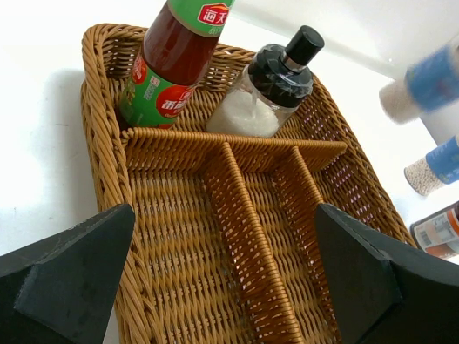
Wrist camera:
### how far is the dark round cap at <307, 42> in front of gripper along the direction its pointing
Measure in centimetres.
17.3 cm

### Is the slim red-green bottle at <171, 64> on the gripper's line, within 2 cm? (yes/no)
no

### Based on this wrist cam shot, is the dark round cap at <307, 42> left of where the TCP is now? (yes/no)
no

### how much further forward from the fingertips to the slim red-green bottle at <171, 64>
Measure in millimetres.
133 mm

